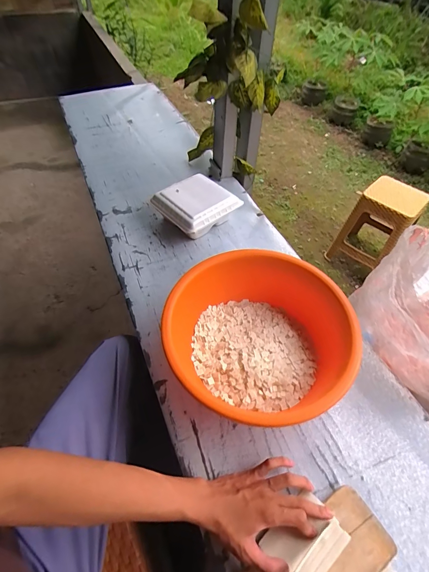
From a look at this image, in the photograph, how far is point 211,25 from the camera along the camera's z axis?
635mm

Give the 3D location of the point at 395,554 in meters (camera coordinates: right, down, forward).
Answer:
(0.234, 0.348, 0.416)

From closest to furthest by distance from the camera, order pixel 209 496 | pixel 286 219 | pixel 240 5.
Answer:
pixel 209 496, pixel 240 5, pixel 286 219

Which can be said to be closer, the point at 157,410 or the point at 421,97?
the point at 157,410

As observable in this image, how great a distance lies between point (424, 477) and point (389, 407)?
4.11 inches

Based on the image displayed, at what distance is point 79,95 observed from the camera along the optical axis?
4.498ft

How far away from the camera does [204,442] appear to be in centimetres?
51.3

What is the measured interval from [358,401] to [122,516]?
40.5cm

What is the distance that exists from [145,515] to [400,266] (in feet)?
1.609

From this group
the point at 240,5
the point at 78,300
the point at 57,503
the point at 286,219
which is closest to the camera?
the point at 57,503

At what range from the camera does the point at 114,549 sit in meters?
0.488

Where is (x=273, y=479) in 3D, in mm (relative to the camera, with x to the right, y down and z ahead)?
(83, 272, 452)

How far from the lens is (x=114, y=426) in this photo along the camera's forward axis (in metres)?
0.559

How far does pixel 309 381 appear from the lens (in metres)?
0.551

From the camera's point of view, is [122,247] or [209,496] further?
[122,247]

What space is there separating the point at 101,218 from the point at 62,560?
2.350ft

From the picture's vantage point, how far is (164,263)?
0.763 m

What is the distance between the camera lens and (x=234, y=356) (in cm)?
57.5

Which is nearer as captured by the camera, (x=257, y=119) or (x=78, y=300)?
(x=257, y=119)

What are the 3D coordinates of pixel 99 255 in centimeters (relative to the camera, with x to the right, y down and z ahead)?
(-65.4, -17.3, 183.4)

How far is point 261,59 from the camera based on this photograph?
745mm

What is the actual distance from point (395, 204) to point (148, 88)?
1.257 m

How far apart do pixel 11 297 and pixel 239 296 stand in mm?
1567
